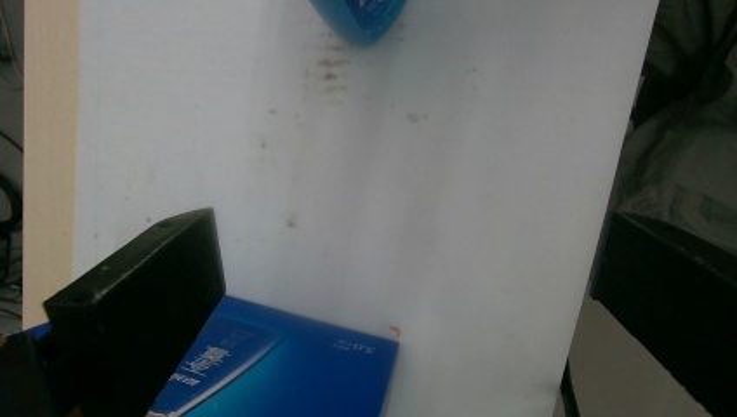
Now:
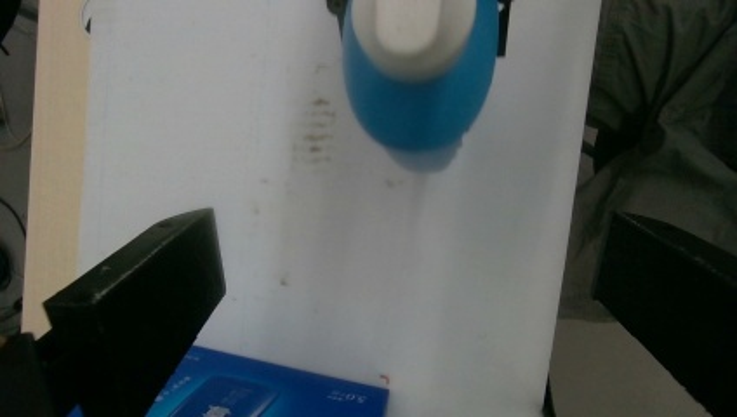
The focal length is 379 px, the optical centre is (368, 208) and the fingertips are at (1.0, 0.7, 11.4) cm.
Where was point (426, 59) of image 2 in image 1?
out of view
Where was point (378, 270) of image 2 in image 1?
[394, 214]
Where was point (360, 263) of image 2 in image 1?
[375, 206]
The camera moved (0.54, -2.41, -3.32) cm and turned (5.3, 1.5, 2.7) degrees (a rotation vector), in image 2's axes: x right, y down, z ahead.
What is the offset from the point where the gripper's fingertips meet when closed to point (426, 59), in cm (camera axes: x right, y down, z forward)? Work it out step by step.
Same point in image 1: out of view, so can't triangulate
Depth: about 9.6 cm
Right of the camera = (x - centre x) * depth / focal length = (426 - 368) * 9.6 / 379 = 1.5 cm
Down from the camera = (y - centre y) * depth / focal length = (59 - 208) * 9.6 / 379 = -3.8 cm
From the fingertips = (right, down, depth) - fingertips = (1.5, -3.8, 9.6) - (1.0, 0.7, 11.4) = (0.5, -4.5, -1.8) cm
Would the fingertips close on that exact spot? no
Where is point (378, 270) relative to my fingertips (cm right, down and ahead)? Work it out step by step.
Same point in image 1: (394, 214)
Lens distortion: small
Corrected for the turn = (394, 214) rotated by (-5.3, -1.5, -2.7) degrees = (385, 248)
Disparity in y = 248 - 270 = -22 px
Pixels from centre = 248 - 208 = 40 px
Depth = (focal length * move down - pixels from centre * move ahead) / disparity = (379 * (-2.41) - 40 * (-3.32)) / (-22) = (-913.39 - (-132.8)) / (-22) = -780.59 / (-22) = 35.5 cm
Right of the camera = (x - centre x) * depth / focal length = (378 - 368) * 35.5 / 379 = 0.9 cm
Down from the camera = (y - centre y) * depth / focal length = (270 - 208) * 35.5 / 379 = 5.8 cm
From the fingertips = (right, down, depth) - fingertips = (0.9, 5.8, 35.5) - (1.0, 0.7, 11.4) = (-0.1, 5.1, 24.1) cm
Would the fingertips close on that exact spot? no
